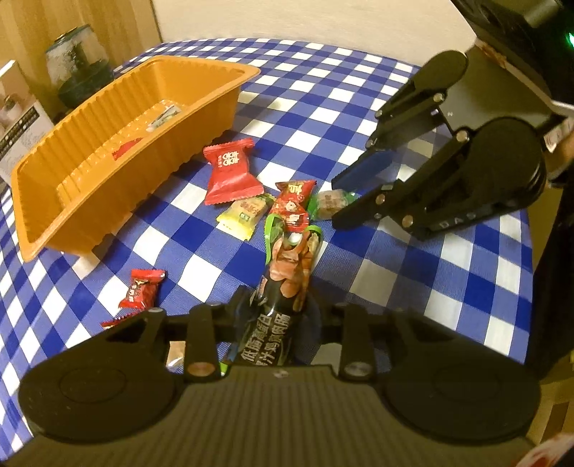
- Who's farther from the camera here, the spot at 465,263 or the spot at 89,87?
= spot at 89,87
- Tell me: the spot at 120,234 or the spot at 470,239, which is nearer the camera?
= spot at 470,239
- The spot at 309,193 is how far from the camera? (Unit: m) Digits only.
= 0.204
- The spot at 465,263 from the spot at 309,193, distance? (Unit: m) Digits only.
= 0.139
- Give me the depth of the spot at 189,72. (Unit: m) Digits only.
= 0.285
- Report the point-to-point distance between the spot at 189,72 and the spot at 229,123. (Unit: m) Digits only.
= 0.102
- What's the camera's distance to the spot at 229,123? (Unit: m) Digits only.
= 0.273
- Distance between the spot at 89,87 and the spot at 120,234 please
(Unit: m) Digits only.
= 0.375
